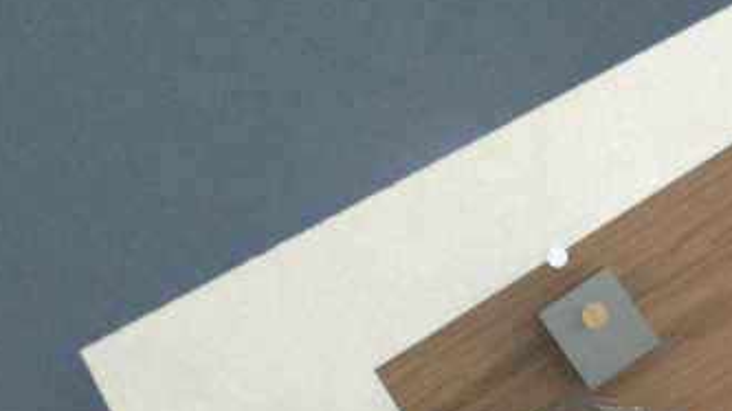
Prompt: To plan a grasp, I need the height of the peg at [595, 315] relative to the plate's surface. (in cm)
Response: about 1cm

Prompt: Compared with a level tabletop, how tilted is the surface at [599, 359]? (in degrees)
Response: about 0°

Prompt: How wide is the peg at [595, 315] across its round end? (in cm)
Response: about 2cm

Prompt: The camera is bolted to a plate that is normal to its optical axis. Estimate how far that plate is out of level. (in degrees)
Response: about 4°

